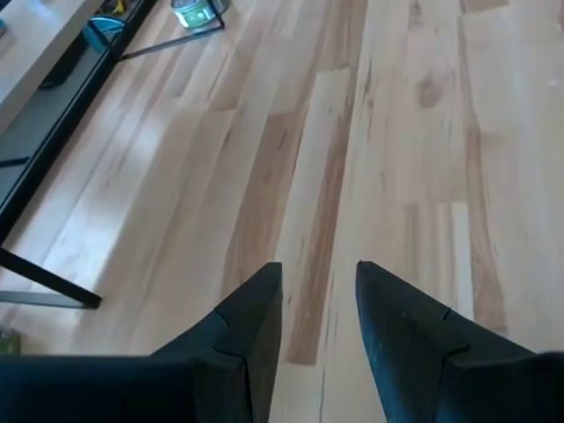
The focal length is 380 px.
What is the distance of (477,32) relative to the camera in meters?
0.33

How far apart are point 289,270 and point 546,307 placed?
155 mm

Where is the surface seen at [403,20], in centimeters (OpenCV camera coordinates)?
(12.1, -19.1, 37.7)

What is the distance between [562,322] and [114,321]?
0.31 m

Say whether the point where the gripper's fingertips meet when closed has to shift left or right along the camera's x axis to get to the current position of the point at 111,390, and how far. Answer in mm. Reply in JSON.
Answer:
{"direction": "left", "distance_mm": 28}

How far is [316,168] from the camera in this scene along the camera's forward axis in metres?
0.32

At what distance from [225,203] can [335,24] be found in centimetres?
24.6

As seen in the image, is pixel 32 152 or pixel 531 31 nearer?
pixel 531 31

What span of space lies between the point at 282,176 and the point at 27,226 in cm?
33.0

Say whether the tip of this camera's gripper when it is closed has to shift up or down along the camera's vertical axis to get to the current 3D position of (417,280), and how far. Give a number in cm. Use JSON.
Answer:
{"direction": "down", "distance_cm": 2.2}

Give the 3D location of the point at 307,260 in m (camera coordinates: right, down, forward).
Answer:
(0.018, 0.035, 0.271)

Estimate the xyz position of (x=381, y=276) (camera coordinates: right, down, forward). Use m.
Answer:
(0.025, 0.016, 0.093)

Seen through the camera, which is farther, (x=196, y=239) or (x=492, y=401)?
(x=196, y=239)

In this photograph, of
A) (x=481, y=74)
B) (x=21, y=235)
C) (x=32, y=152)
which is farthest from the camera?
(x=32, y=152)

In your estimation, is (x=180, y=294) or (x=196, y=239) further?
(x=196, y=239)

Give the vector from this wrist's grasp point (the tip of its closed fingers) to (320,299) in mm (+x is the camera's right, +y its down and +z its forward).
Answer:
(13, 38, 142)

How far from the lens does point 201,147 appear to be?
1.304 ft

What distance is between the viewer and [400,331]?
0.245 feet

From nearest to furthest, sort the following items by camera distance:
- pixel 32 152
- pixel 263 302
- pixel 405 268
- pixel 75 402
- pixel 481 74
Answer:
pixel 75 402 < pixel 263 302 < pixel 405 268 < pixel 481 74 < pixel 32 152

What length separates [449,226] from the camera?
24.2 cm

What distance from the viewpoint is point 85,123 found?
0.54 metres

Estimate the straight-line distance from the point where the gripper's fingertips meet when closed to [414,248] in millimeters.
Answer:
153

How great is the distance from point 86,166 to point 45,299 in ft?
0.58

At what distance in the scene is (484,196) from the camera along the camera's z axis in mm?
243

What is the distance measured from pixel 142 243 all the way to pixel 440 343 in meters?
0.33

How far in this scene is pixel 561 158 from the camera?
9.27 inches

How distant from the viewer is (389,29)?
378 millimetres
